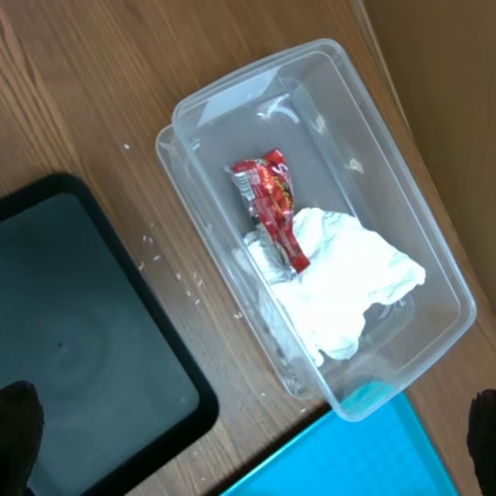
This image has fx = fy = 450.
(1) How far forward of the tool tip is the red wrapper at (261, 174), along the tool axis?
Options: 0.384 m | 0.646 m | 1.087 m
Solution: 0.384 m
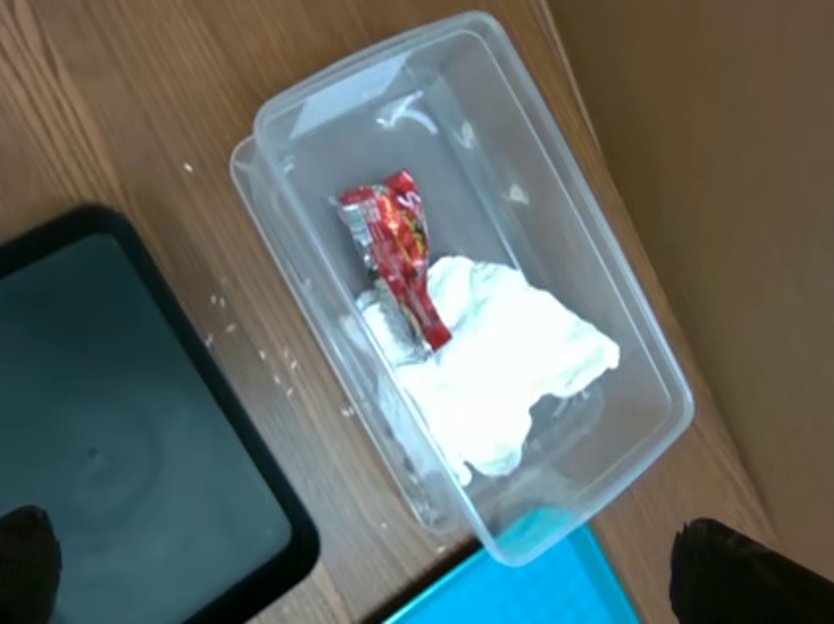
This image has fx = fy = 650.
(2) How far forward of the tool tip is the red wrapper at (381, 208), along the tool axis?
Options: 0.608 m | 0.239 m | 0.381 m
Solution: 0.381 m
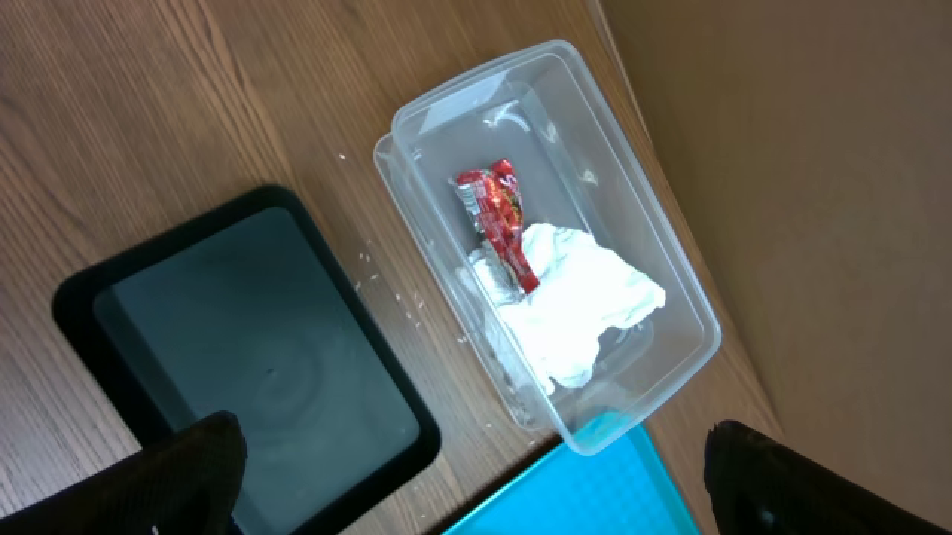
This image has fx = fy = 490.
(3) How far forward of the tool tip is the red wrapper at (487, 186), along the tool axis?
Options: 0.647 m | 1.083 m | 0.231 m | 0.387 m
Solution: 0.387 m
